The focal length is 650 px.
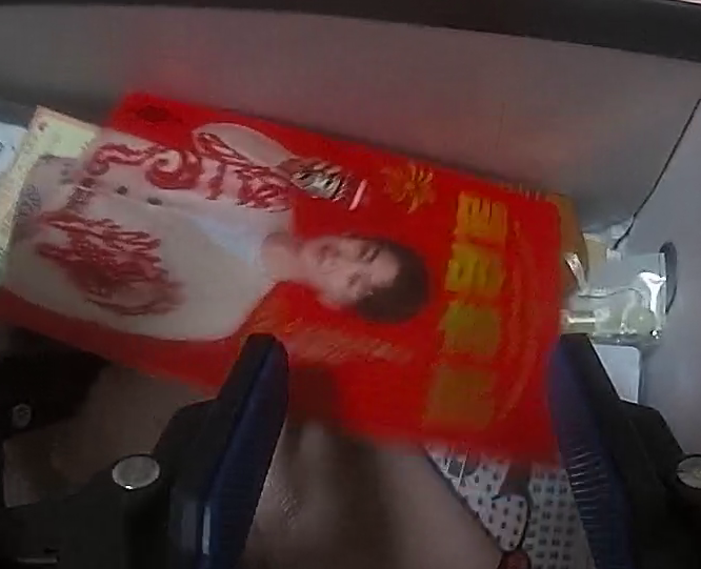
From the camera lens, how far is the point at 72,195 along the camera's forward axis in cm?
16.5

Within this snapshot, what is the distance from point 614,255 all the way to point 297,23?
111mm

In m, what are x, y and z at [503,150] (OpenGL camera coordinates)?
(0.042, 0.037, -0.174)

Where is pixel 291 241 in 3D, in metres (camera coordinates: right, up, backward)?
(-0.015, 0.011, -0.163)

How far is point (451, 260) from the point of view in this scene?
0.163 m

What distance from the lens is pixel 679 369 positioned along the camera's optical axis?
0.457ft

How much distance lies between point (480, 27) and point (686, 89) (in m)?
0.051

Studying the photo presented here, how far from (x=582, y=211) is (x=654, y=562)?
0.144 metres

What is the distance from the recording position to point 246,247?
0.529ft

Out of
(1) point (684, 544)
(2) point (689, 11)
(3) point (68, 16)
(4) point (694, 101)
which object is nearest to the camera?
(1) point (684, 544)

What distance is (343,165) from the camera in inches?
7.04

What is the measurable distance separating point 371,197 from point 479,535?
0.091 meters

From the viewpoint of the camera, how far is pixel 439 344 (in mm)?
149

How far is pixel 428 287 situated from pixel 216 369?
5.5cm

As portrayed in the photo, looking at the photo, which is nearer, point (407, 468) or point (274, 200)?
point (407, 468)

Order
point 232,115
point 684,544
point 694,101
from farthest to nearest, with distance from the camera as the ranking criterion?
point 232,115
point 694,101
point 684,544

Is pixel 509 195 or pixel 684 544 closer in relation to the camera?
pixel 684 544

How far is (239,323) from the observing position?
148 mm

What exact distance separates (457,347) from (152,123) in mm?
108

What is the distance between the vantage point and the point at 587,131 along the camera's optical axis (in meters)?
0.157

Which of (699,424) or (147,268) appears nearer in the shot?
(699,424)

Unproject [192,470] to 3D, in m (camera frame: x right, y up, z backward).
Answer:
(-0.022, -0.026, -0.085)

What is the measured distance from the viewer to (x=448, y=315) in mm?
154
